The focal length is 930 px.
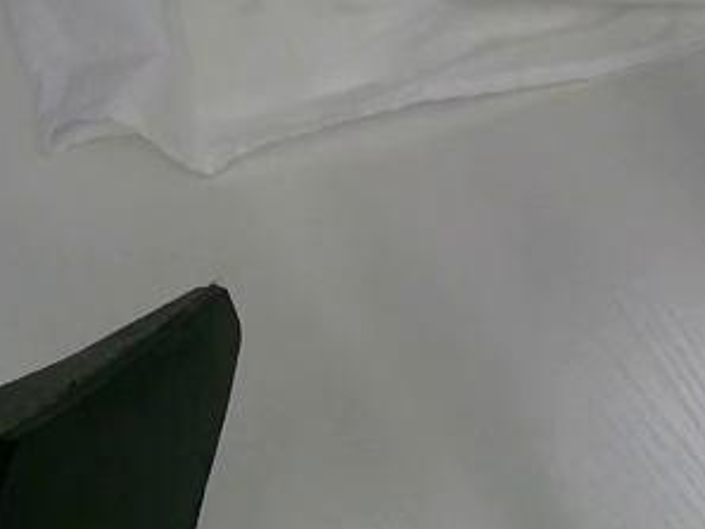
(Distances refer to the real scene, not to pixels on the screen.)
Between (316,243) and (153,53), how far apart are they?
0.336 feet

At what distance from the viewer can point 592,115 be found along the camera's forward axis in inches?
14.76

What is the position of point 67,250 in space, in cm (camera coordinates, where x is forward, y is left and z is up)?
(41.1, 11.6, 0.7)

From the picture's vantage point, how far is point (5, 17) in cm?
43.6

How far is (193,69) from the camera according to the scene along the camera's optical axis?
0.403m

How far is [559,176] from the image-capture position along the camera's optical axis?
373mm

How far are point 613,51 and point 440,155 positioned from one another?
0.280ft

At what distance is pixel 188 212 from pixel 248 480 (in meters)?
0.112

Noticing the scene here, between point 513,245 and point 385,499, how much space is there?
0.111 metres

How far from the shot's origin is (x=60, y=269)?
0.411 meters

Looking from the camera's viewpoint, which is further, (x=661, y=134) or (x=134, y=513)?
(x=661, y=134)

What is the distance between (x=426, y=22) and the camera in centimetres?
38.8

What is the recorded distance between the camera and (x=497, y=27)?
1.243 ft

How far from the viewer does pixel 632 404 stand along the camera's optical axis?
0.353 metres

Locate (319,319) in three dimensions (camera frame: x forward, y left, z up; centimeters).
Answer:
(38.4, 1.2, -2.2)

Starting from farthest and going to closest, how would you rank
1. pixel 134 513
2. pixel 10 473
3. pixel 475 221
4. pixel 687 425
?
pixel 475 221
pixel 687 425
pixel 134 513
pixel 10 473

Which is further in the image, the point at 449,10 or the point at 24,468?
the point at 449,10

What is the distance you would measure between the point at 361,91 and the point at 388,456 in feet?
0.492

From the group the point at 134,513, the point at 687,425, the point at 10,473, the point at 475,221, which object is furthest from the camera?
the point at 475,221

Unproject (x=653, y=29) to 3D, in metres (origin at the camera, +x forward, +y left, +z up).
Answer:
(0.370, -0.126, 0.099)

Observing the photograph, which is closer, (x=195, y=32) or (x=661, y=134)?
(x=661, y=134)

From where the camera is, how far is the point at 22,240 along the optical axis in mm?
416

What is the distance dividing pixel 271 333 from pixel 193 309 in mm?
249
